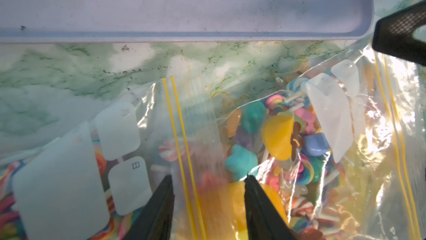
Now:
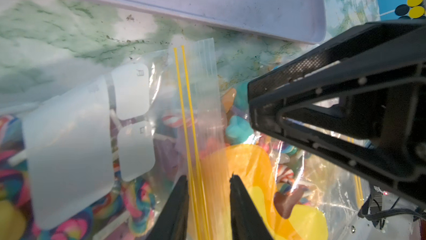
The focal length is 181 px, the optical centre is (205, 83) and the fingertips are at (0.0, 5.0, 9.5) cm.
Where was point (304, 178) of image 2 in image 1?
[328, 210]
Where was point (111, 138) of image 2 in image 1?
[102, 178]
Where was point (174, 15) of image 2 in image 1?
[169, 39]
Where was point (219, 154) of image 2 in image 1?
[217, 190]
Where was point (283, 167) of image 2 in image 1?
[299, 200]
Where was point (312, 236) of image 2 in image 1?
out of view
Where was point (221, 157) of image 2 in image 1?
[219, 194]
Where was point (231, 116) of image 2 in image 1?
[232, 145]
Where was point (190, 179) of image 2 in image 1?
[188, 214]
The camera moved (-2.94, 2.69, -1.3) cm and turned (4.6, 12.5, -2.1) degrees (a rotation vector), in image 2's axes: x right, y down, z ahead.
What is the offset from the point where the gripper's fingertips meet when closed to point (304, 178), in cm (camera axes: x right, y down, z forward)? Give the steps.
Same point in image 1: (328, 210)
Lens distortion: small
Without the rotation = (328, 210) rotated by (-4.6, -12.5, 2.1) degrees = (278, 220)
Parallax in y = 220 − 178 = 42 px
Pixels from centre = 220 − 83 = 137 px
Depth = (focal length × move down − pixels from centre × move ahead) ÷ parallax = (181 × 2.69 − 137 × (-1.3)) ÷ 42 = (486.89 − (-178.1)) ÷ 42 = 664.99 ÷ 42 = 15.8 cm
Right of the camera ≈ 8.6 cm
Down from the camera ≈ 7.8 cm
From the fingertips = (right, down, depth) − fingertips = (8.6, 7.8, 15.8) − (0.0, 5.0, 9.5) = (8.6, 2.8, 6.3) cm
Would the fingertips close on that exact spot? no
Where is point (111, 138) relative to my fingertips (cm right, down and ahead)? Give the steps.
Same point in image 1: (102, 178)
Lens distortion: small
Without the rotation = (102, 178) rotated by (-4.6, -12.5, 2.1) degrees = (28, 211)
Parallax in x = 28 − 111 = -83 px
Pixels from centre = 28 − 205 = -177 px
Depth = (focal length × move right − pixels from centre × move ahead) ÷ parallax = (181 × (-2.94) − (-177) × (-1.3)) ÷ (-83) = (-532.14 − 230.1) ÷ (-83) = -762.24 ÷ (-83) = 9.2 cm
Right of the camera ≈ -4.8 cm
Down from the camera ≈ 2.6 cm
From the fingertips = (right, down, depth) − fingertips = (-4.8, 2.6, 9.2) − (0.0, 5.0, 9.5) = (-4.8, -2.4, -0.3) cm
Would the fingertips close on that exact spot? no
